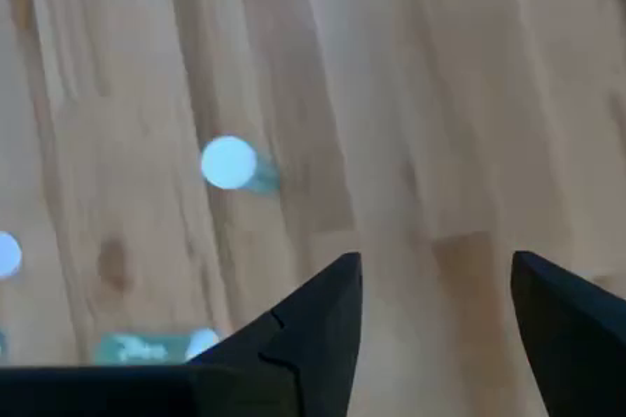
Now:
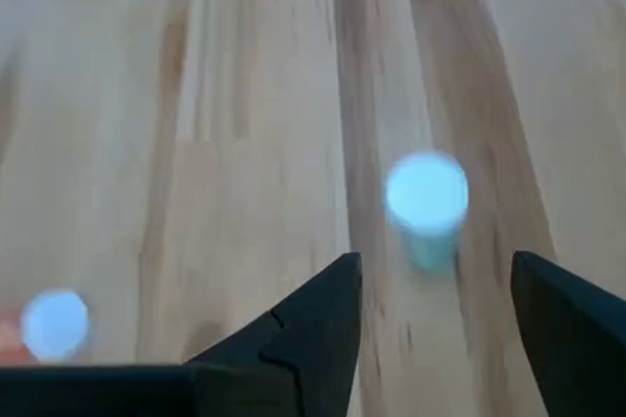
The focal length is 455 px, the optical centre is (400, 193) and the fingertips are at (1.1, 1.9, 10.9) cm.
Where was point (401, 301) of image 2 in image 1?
[243, 216]
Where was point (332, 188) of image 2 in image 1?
[185, 133]
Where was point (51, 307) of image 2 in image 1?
out of view
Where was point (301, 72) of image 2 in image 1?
[146, 31]
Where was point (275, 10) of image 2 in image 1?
out of view
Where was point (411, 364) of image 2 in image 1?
[253, 254]
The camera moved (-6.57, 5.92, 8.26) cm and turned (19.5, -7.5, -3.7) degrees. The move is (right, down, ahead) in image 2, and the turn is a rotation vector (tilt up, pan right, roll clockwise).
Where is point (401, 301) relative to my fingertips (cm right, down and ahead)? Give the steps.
Match in image 1: (243, 216)
Lens distortion: small
Corrected for the turn = (243, 216) rotated by (-19.5, 7.5, 3.7) degrees = (292, 367)
Parallax in x = 292 - 401 = -109 px
Pixels from centre = 292 - 400 = -108 px
Depth = (focal length × move right - pixels from centre × move ahead) / parallax = (455 × (-6.57) - (-108) × 8.26) / (-109) = (-2989.35 - (-892.08)) / (-109) = -2097.27 / (-109) = 19.2 cm
Right of the camera = (x - centre x) × depth / focal length = (401 - 400) × 19.2 / 455 = 0.0 cm
Down from the camera = (y - centre y) × depth / focal length = (301 - 193) × 19.2 / 455 = 4.6 cm
From the fingertips = (right, down, depth) - fingertips = (0.0, 4.6, 19.2) - (1.1, 1.9, 10.9) = (-1.1, 2.7, 8.3) cm
Would closing now pinch that exact spot? no
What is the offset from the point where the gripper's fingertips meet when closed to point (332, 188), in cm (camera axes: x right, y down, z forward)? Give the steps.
Match in image 1: (185, 133)
Lens distortion: small
Corrected for the turn = (185, 133) rotated by (-19.5, 7.5, 3.7) degrees = (252, 277)
Parallax in y = 277 - 188 = 89 px
Pixels from centre = 277 - 193 = 84 px
Depth = (focal length × move down - pixels from centre × move ahead) / parallax = (455 × 5.92 - 84 × 8.26) / 89 = (2693.6 - 693.84) / 89 = 1999.76 / 89 = 22.5 cm
Right of the camera = (x - centre x) × depth / focal length = (332 - 400) × 22.5 / 455 = -3.4 cm
Down from the camera = (y - centre y) × depth / focal length = (188 - 193) × 22.5 / 455 = -0.2 cm
From the fingertips = (right, down, depth) - fingertips = (-3.4, -0.2, 22.5) - (1.1, 1.9, 10.9) = (-4.5, -2.1, 11.6) cm
Would closing now pinch that exact spot? no
